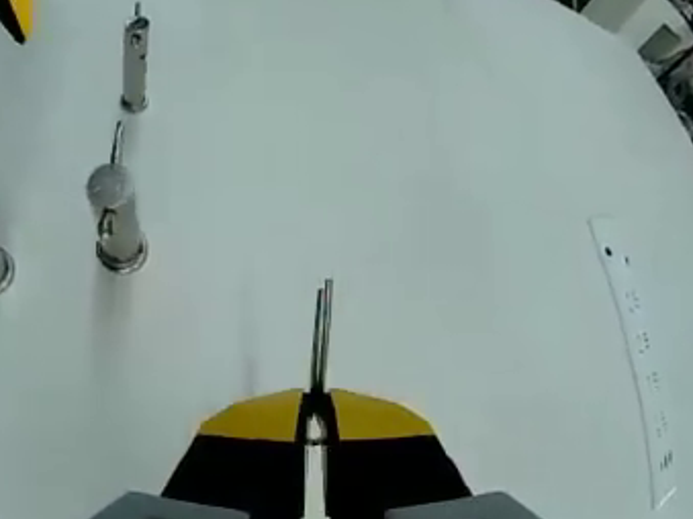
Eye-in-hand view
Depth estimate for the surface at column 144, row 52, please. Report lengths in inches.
Somewhere near 7.5 in.
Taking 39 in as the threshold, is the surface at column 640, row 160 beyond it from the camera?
No.
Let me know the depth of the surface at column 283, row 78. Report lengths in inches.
Close to 11.0 in.
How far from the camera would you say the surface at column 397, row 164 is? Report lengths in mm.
289 mm from the camera.
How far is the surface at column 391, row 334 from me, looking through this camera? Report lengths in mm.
Somewhere near 238 mm.
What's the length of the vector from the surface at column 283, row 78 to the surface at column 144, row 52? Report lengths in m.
roughly 0.111 m
